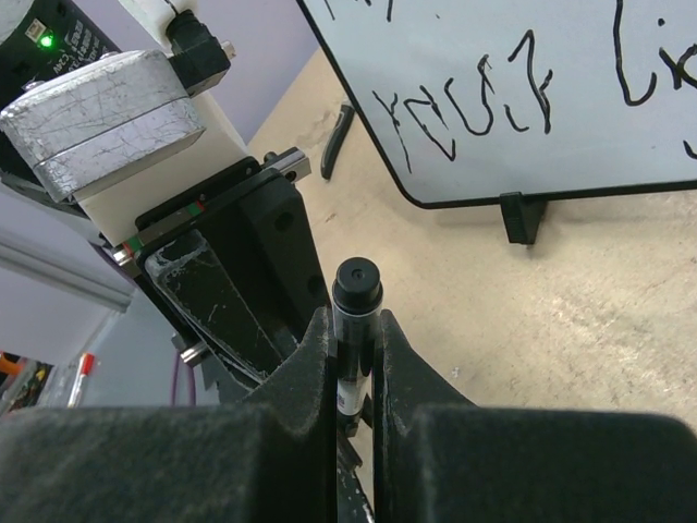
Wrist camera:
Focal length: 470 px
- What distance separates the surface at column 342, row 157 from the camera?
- about 510 mm
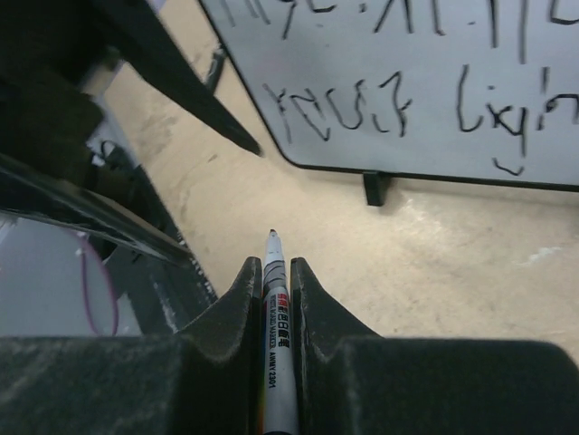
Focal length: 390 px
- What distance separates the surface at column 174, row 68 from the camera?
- about 144 mm
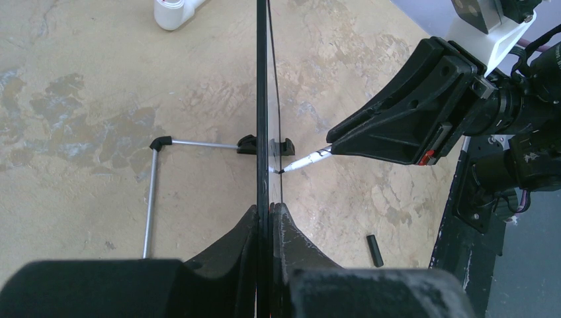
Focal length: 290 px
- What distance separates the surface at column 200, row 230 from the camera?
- about 316 mm
